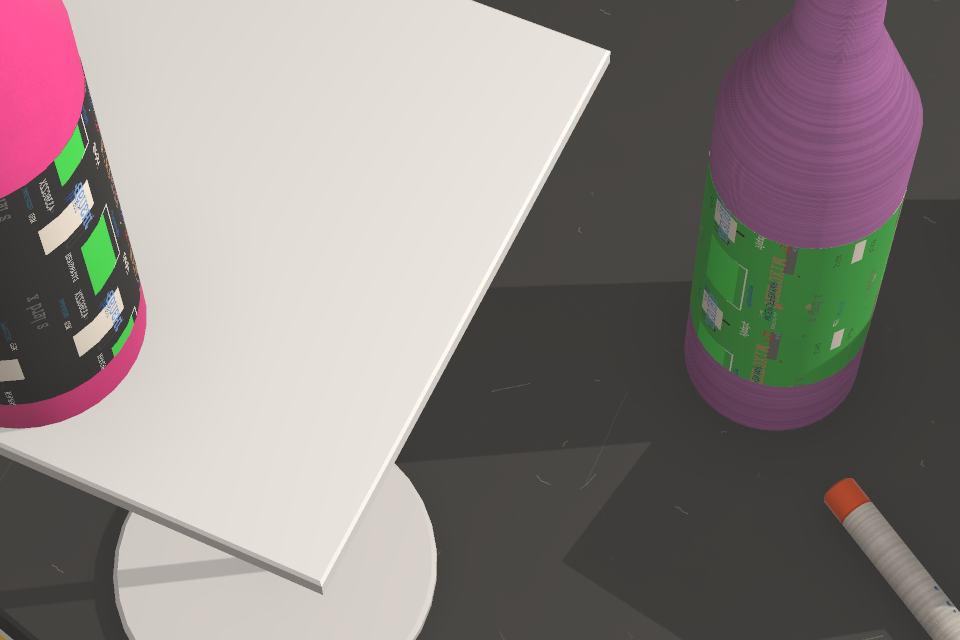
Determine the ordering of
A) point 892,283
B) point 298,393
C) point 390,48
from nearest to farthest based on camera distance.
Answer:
1. point 298,393
2. point 390,48
3. point 892,283

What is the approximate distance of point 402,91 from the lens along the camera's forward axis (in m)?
0.742

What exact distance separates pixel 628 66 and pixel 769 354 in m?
0.208

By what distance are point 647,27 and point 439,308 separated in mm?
444

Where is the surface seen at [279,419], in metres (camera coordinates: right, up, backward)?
(-0.058, -0.029, -0.685)

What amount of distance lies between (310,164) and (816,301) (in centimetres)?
26.3

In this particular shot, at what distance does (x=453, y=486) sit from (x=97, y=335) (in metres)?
0.355

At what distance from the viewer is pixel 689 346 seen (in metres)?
1.008

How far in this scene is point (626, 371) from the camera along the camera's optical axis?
1.024m

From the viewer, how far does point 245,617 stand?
3.152ft

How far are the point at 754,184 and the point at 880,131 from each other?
0.166 ft

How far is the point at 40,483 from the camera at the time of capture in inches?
39.40

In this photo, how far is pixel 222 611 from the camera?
96.2cm

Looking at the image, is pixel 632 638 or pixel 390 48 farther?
pixel 632 638

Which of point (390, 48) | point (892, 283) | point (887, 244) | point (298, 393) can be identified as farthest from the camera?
point (892, 283)

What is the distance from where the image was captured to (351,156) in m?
0.730

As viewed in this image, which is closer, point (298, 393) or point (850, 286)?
point (298, 393)

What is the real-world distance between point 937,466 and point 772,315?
12.6 centimetres

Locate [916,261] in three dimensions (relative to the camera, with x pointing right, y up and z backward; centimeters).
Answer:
(19.5, 2.6, -105.0)

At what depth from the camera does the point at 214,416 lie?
2.251 feet

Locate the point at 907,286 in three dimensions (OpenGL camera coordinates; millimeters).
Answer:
(190, 15, -1044)

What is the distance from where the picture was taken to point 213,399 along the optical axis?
689 millimetres
